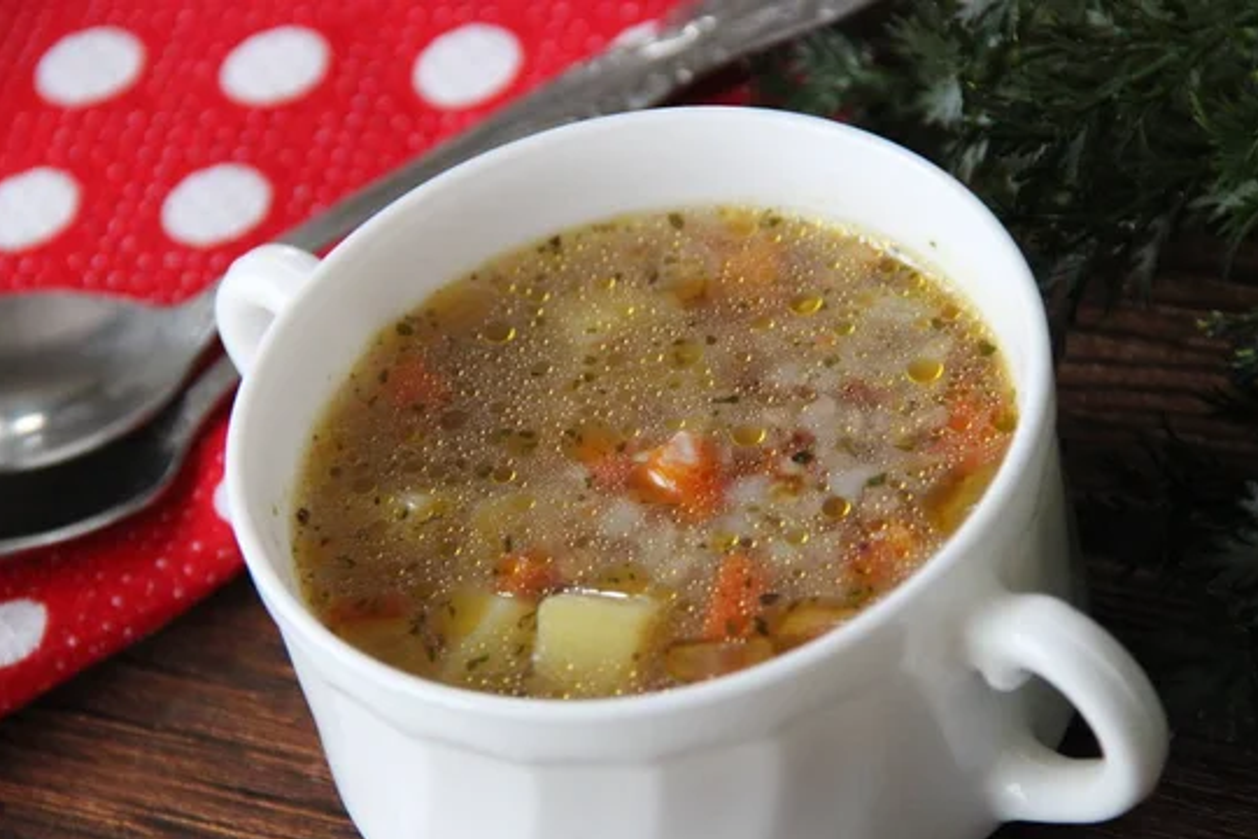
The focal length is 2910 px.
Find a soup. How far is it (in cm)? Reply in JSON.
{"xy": [644, 453], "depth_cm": 44.3}
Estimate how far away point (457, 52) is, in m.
0.60
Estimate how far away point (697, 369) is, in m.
0.46
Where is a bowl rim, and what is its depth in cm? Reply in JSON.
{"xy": [744, 679], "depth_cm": 38.0}
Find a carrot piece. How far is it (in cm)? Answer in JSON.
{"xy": [683, 474], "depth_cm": 43.6}
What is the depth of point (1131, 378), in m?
0.51
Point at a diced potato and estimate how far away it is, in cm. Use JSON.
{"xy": [592, 644], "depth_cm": 41.2}
